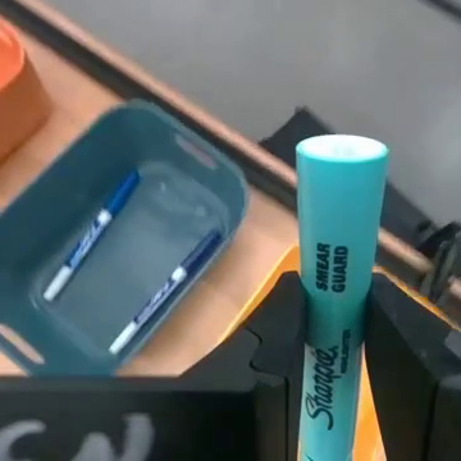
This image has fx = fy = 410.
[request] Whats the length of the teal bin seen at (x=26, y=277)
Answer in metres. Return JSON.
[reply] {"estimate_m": 0.206}
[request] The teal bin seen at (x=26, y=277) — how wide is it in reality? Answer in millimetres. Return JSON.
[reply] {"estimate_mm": 146}
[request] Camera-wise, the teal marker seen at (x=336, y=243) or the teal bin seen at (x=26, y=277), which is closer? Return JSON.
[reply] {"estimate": "teal marker"}
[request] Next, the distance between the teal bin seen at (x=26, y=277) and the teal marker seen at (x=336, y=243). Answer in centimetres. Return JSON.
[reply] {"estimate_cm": 35.4}
